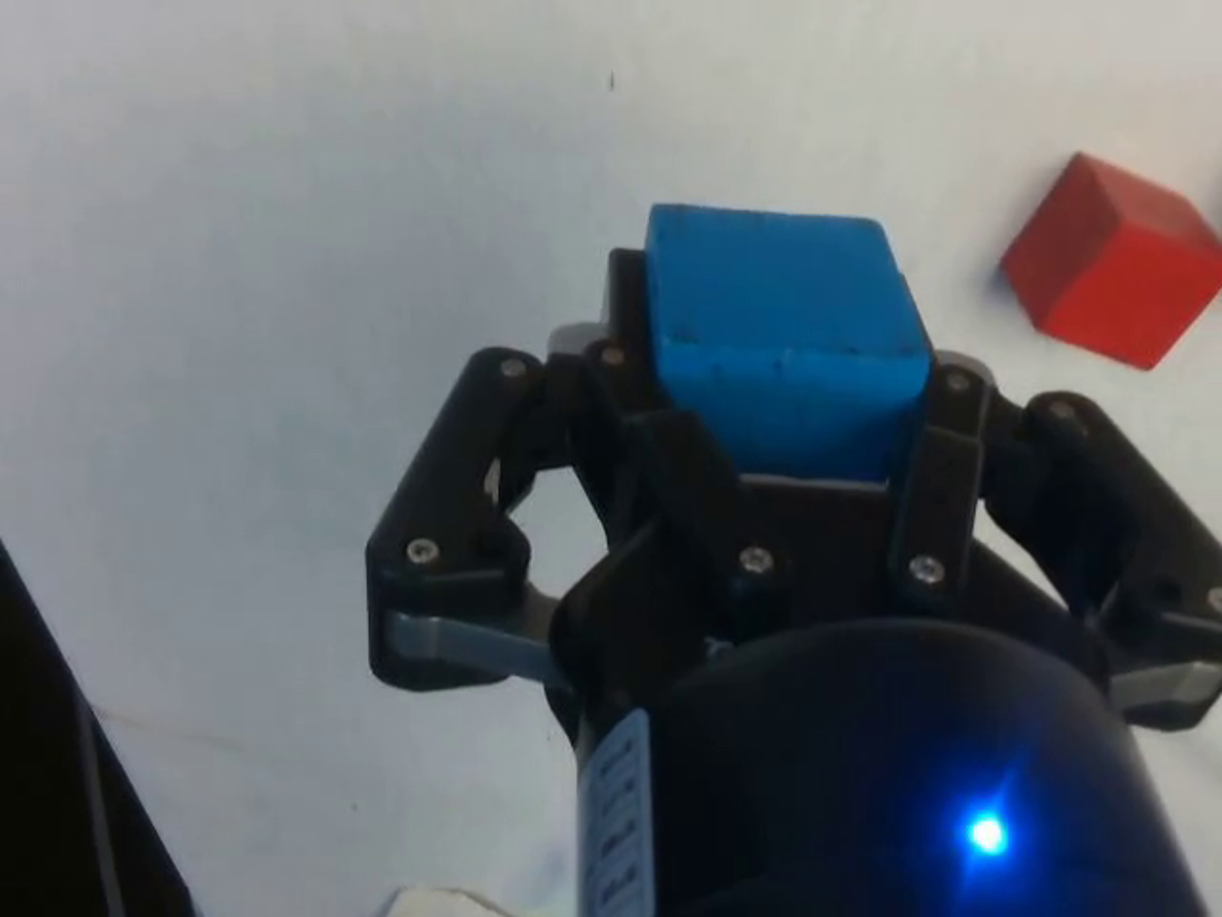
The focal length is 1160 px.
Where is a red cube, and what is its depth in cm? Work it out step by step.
Position in the image: (1116, 285)
Edges: (1062, 341), (1170, 190)
Apparent size = sqrt((1170 - 1062)^2 + (341 - 190)^2) = 186 px
Actual size: about 6.8 cm
Distance from the camera = focal length * actual size / apparent size = 1160 * 6.8 / 186 = 42.4 cm
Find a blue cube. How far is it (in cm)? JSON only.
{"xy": [783, 329], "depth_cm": 18.2}
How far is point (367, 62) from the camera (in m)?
0.398
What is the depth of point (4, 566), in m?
0.562
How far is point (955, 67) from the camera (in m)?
0.399
